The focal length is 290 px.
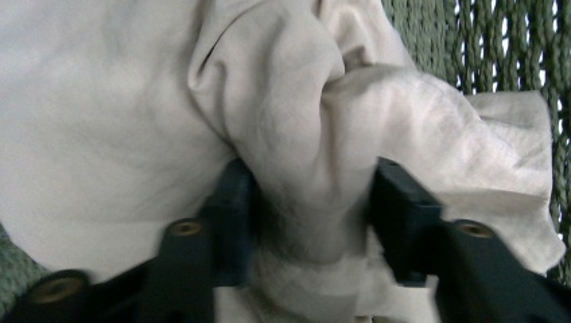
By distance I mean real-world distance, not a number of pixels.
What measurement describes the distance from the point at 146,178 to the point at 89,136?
2.6 centimetres

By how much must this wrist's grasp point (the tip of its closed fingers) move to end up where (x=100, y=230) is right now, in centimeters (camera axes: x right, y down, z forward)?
(-8.3, 2.0, 0.2)

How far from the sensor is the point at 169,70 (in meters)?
0.109

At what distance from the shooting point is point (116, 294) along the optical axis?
0.208 feet

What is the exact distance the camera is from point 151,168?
11.4 cm

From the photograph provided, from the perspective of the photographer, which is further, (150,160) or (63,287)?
(150,160)

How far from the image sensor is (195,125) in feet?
0.364

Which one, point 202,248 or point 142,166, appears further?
point 142,166

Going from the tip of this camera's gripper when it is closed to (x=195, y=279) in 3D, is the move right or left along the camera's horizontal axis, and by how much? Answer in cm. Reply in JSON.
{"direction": "left", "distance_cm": 2.7}

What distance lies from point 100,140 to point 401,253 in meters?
0.111

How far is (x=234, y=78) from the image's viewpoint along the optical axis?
0.317 ft

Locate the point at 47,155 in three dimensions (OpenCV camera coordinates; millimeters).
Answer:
(-91, -2, 110)

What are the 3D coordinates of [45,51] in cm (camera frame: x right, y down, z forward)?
(-8.8, -4.0, 10.7)

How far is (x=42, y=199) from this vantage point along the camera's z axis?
112 mm

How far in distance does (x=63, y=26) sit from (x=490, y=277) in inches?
5.89

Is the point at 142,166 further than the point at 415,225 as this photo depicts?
Yes

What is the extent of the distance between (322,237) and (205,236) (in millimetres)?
39

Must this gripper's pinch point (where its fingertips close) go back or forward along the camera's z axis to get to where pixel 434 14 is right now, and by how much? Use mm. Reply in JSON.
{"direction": "forward", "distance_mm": 70}

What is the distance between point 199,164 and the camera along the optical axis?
11.6 cm

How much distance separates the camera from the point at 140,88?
0.352 feet

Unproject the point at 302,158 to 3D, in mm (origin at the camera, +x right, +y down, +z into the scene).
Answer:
(5, -1, 87)

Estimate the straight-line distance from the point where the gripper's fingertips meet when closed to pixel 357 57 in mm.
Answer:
52

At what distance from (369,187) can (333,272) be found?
0.099ft

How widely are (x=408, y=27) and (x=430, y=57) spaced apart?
0.023 meters

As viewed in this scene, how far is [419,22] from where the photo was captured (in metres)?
0.183
